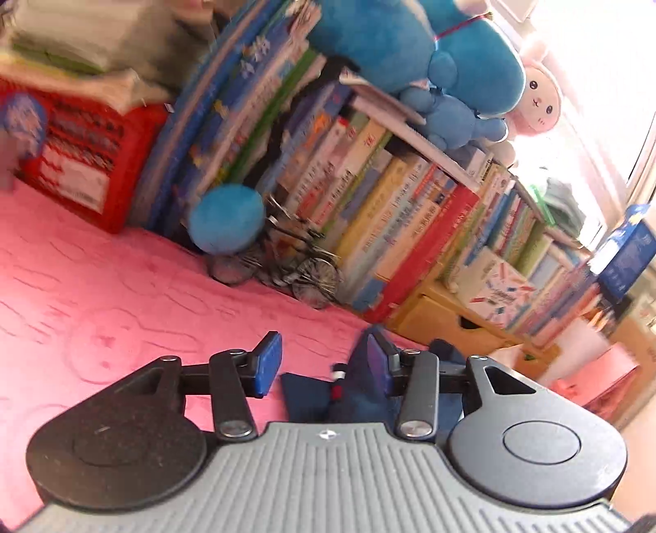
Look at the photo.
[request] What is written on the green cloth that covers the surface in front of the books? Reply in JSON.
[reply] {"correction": "The cloth is pink, not green, and it shows faint line drawings; no writing can be made out on it."}
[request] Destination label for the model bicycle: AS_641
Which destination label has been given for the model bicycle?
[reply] AS_641
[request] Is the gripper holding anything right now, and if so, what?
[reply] It doesn't appear to be holding anything; its fingers are open and apart.
[request] Measure the blue ball at (228,217) to the model bicycle at (295,270), straight line. (Unit: meters) Round it.
[reply] 0.12
[request] I want to know how far the red crate at (82,163) is from the camera. (Unit: meters) Round it.
[reply] 0.22
[request] what is distance between the wooden drawer box at (451,323) and the spot at (372,245)
(Unit: meters) Round it.
[reply] 0.18
[request] what is distance of the blue ball at (228,217) to the camera
(Unit: meters) Round it.
[reply] 0.27
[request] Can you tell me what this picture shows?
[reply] A two-fingered gripper reaches over a pink-covered surface with a small model bicycle, a round blue object, a row of books and some plush toys behind it.
